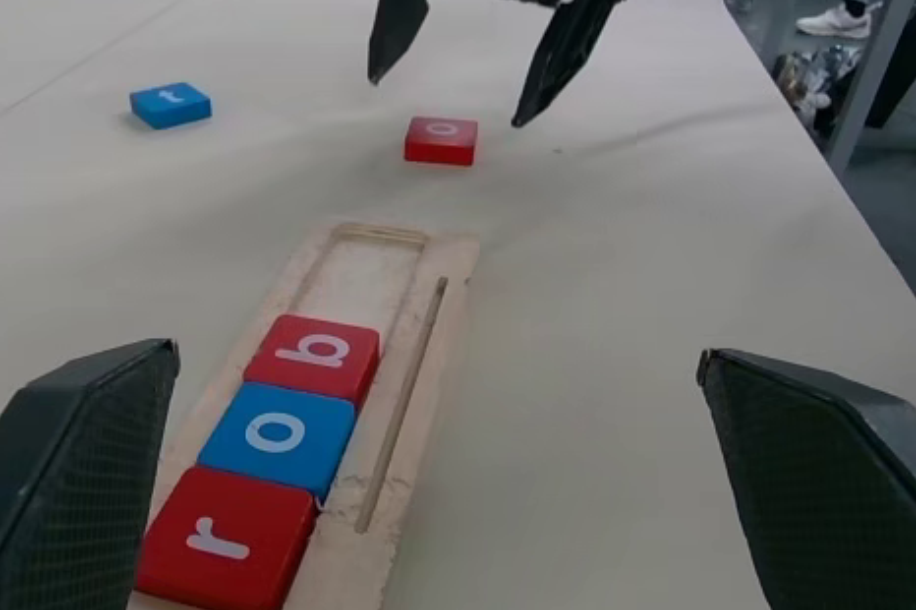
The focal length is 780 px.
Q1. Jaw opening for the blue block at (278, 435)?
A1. Around 3.3 cm

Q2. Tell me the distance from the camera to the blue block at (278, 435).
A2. Around 19.7 cm

